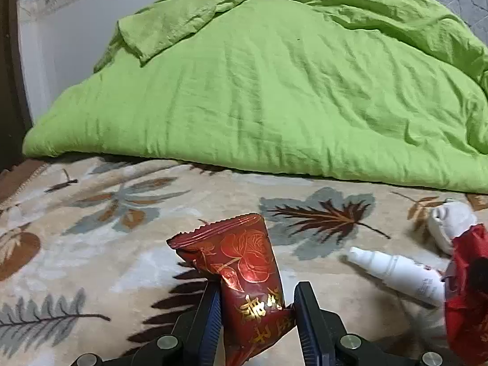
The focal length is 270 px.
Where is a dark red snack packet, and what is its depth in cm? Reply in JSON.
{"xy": [232, 249], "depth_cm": 11.5}
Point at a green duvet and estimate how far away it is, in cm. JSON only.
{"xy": [355, 78], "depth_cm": 40.5}
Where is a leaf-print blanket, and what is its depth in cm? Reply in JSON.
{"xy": [69, 269], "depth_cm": 22.1}
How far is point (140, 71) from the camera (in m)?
0.395
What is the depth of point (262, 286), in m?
0.110
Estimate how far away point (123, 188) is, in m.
0.347
